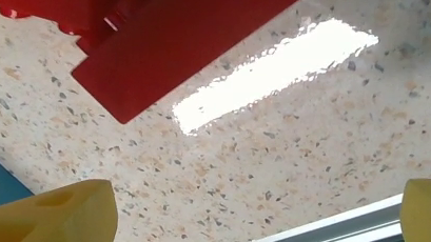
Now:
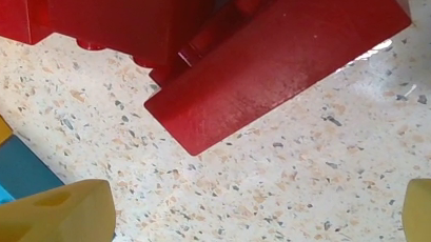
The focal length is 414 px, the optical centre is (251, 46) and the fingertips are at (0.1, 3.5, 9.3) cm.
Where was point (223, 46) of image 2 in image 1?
[145, 9]
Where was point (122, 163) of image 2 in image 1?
[62, 142]
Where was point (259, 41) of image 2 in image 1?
[181, 5]
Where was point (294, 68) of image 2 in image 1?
[217, 32]
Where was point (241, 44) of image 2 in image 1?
[163, 7]
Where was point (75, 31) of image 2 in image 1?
out of view
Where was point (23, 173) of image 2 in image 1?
out of view
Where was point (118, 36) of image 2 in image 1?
[39, 1]
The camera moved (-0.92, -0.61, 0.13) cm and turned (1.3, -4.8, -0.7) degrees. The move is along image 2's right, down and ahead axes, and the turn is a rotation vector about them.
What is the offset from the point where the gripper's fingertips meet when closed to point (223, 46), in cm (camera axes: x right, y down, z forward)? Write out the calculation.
Match in image 1: (145, 9)
Lens distortion: small
Without the rotation = (145, 9) rotated by (-1.3, 4.8, 0.7) degrees = (182, 18)
Parallax in x = 182 - 223 = -41 px
Pixels from centre = 182 - 251 = -69 px
Depth = (focal length * move right - pixels from centre * move ahead) / parallax = (414 * (-0.92) - (-69) * 0.13) / (-41) = (-380.88 - (-8.97)) / (-41) = -371.91 / (-41) = 9.1 cm
Right of the camera = (x - centre x) * depth / focal length = (223 - 251) * 9.1 / 414 = -0.6 cm
Down from the camera = (y - centre y) * depth / focal length = (46 - 46) * 9.1 / 414 = 0.0 cm
From the fingertips = (right, down, depth) - fingertips = (-0.6, 0.0, 9.1) - (0.1, 3.5, 9.3) = (-0.7, -3.5, -0.2) cm
Would the fingertips close on that exact spot? no
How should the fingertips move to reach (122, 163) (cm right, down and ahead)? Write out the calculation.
Match in image 1: (62, 142)
Lens distortion: small
Without the rotation = (62, 142) rotated by (-1.3, 4.8, 0.7) degrees = (100, 146)
Parallax in x = 100 - 122 = -22 px
Pixels from centre = 100 - 251 = -151 px
Depth = (focal length * move right - pixels from centre * move ahead) / parallax = (414 * (-0.92) - (-151) * 0.13) / (-22) = (-380.88 - (-19.63)) / (-22) = -361.25 / (-22) = 16.4 cm
Right of the camera = (x - centre x) * depth / focal length = (122 - 251) * 16.4 / 414 = -5.1 cm
Down from the camera = (y - centre y) * depth / focal length = (163 - 46) * 16.4 / 414 = 4.6 cm
From the fingertips = (right, down, depth) - fingertips = (-5.1, 4.6, 16.4) - (0.1, 3.5, 9.3) = (-5.2, 1.1, 7.1) cm
Would the fingertips close on that exact spot? no
